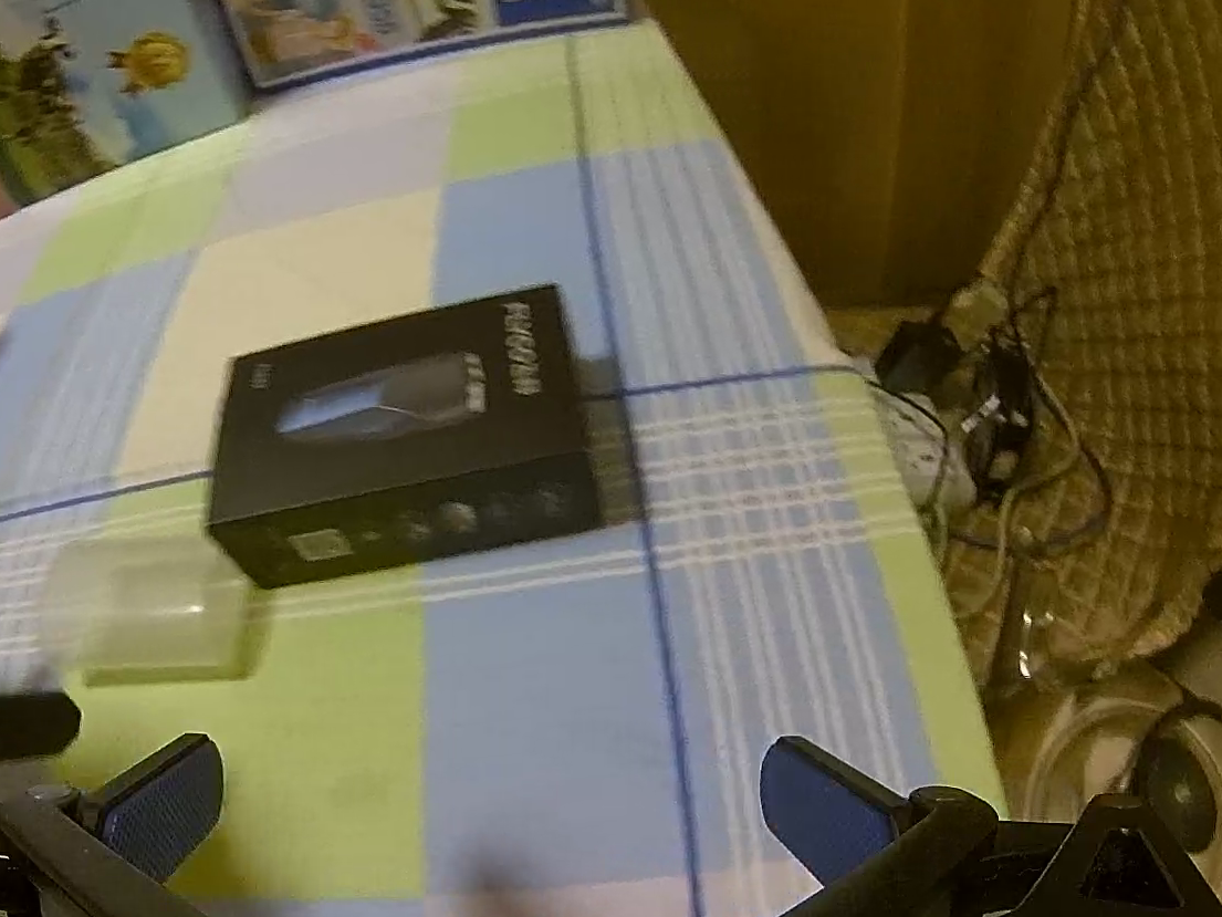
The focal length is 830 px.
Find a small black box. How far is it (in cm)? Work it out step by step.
Pixel: (417, 435)
Opposite edges: (212, 474), (580, 405)
Size in pixels = sqrt((580 - 212)^2 + (474 - 405)^2) = 374 px
Physical size ≈ 12.3 cm
Depth = focal length * physical size / size in pixels = 830 * 12.3 / 374 = 27.3 cm
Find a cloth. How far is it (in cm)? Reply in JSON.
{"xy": [491, 759], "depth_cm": 23.7}
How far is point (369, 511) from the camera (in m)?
0.255
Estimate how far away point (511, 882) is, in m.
0.214
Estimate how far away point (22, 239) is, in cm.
50.8
